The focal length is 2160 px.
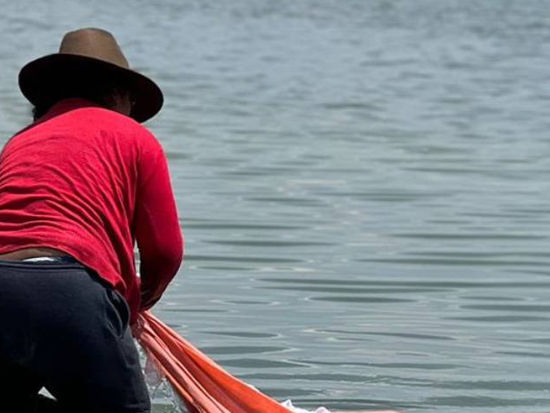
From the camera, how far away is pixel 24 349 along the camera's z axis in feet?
24.4

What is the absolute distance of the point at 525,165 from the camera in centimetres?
1846

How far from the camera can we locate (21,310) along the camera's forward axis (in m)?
7.37

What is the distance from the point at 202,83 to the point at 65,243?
1936 centimetres

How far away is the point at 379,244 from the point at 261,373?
3.93 metres

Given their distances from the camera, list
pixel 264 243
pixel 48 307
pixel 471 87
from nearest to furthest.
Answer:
1. pixel 48 307
2. pixel 264 243
3. pixel 471 87

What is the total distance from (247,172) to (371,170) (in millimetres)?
1079

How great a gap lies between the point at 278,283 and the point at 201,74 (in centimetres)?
1583

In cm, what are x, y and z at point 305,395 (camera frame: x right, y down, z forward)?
(14, 85, 972)

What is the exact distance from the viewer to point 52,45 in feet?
110

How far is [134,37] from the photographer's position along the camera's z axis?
36.0 meters

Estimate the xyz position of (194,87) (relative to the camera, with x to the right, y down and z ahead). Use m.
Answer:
(-0.96, -1.42, 26.06)

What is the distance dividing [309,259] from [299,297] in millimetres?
1286

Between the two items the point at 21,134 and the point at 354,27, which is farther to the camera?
the point at 354,27

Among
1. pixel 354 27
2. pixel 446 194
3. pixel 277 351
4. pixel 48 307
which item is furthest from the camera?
pixel 354 27

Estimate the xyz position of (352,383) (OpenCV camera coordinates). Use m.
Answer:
(0.36, 0.81, 9.92)

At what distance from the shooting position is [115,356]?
7.54 m

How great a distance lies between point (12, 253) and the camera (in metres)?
7.45

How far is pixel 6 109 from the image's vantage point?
73.7 feet

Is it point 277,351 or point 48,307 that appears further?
point 277,351

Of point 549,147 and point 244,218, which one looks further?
point 549,147

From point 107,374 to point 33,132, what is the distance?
921 mm

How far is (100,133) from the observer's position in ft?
25.2
